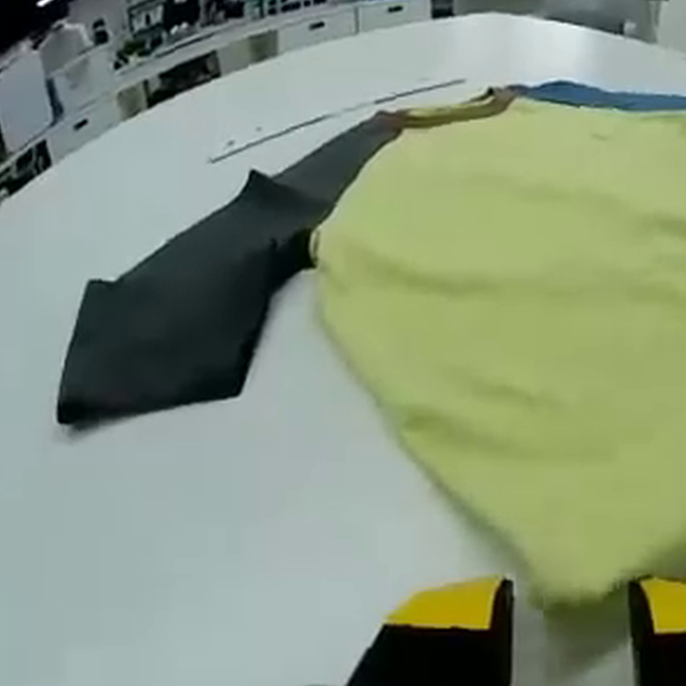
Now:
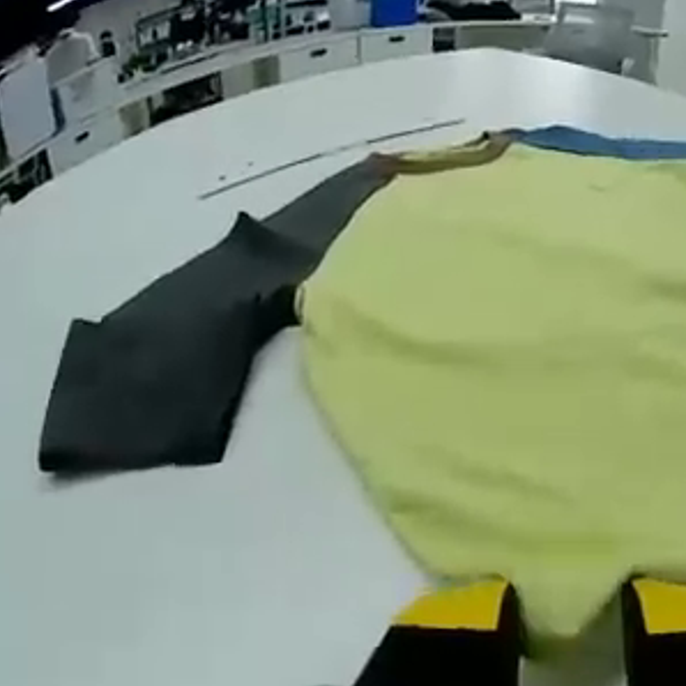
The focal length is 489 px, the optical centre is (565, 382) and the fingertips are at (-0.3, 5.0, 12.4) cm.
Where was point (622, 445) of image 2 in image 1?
[628, 364]
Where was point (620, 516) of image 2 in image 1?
[624, 431]
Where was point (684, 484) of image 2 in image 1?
out of view
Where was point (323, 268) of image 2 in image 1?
[335, 215]
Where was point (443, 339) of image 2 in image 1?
[452, 273]
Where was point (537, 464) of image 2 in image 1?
[545, 381]
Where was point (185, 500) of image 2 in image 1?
[203, 438]
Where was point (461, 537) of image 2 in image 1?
[469, 448]
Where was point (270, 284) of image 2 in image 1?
[285, 230]
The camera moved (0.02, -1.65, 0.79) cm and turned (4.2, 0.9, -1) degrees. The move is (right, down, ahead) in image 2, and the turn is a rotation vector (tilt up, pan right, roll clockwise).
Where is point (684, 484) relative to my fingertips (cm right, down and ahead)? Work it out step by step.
Match in image 1: out of view, so can't triangulate
Depth by eye ≈ 16.2 cm
Right of the camera ≈ 4.1 cm
Down from the camera ≈ 3.5 cm
From the fingertips = (right, down, depth) - fingertips = (4.1, 3.5, 16.2) - (-0.3, 5.0, 12.4) = (4.4, -1.5, 3.8) cm
Would closing now pinch that exact spot? no
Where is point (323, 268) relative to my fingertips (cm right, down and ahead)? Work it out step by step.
Match in image 1: (335, 215)
Lens distortion: too large to triangulate
Depth by eye ≈ 24.8 cm
Right of the camera ≈ -13.8 cm
Down from the camera ≈ -6.5 cm
From the fingertips = (right, down, depth) - fingertips = (-13.8, -6.5, 24.8) - (-0.3, 5.0, 12.4) = (-13.5, -11.5, 12.4) cm
Would closing now pinch that exact spot? no
